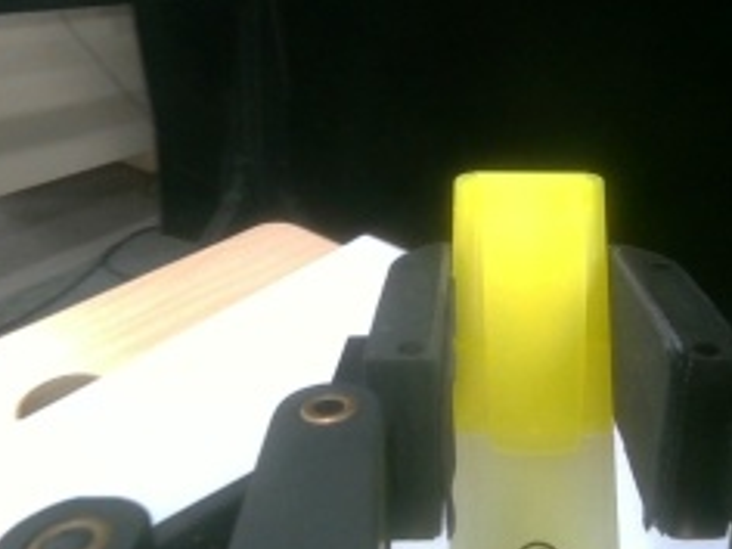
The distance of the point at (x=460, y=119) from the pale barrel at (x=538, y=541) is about 0.919 meters.
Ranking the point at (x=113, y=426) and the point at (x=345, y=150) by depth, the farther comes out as the point at (x=345, y=150).
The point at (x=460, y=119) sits 0.958 meters from the camera.
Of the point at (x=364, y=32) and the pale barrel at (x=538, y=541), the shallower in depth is the pale barrel at (x=538, y=541).
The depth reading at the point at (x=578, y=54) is 0.773 meters.
